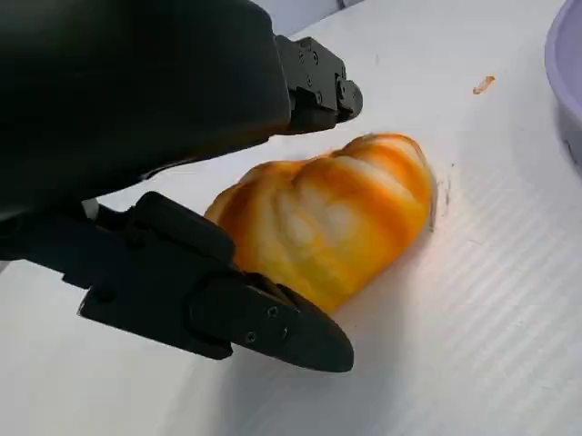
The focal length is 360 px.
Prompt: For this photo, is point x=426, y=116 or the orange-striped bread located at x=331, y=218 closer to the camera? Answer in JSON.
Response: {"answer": "orange-striped bread located at x=331, y=218"}

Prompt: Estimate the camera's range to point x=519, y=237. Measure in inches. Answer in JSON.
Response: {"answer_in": 4.9}

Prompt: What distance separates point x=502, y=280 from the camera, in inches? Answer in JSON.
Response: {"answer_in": 4.6}

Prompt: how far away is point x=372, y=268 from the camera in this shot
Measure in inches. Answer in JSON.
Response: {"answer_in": 5.2}

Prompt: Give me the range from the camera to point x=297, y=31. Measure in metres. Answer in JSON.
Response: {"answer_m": 0.418}

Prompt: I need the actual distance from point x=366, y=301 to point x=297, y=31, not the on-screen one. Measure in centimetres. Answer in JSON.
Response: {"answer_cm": 37.6}

